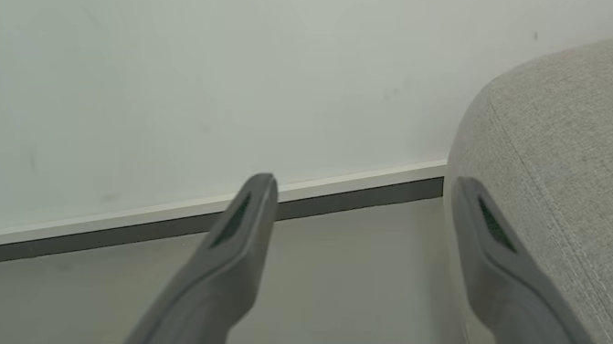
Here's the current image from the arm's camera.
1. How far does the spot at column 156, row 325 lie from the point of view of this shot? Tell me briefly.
Around 7.5 centimetres.
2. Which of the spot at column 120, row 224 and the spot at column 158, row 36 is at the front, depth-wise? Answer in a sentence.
That's the spot at column 158, row 36.
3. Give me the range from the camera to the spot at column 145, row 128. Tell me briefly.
Maybe 67.9 centimetres.
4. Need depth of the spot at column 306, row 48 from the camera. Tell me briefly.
58.4 centimetres, roughly.
